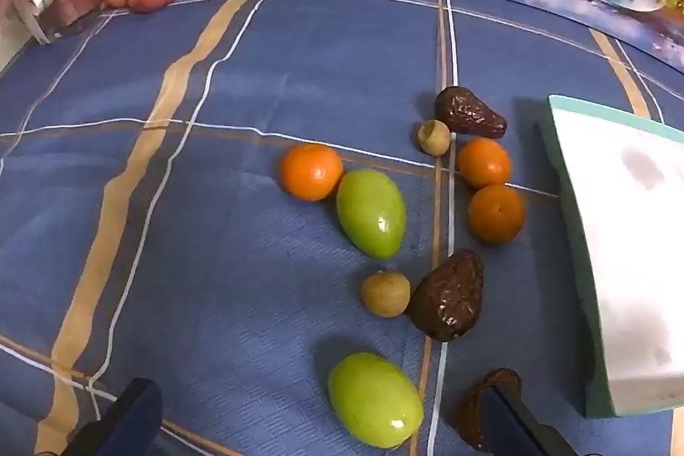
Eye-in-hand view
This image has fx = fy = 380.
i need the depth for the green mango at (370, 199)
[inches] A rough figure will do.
~8 in
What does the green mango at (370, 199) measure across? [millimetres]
~37 mm
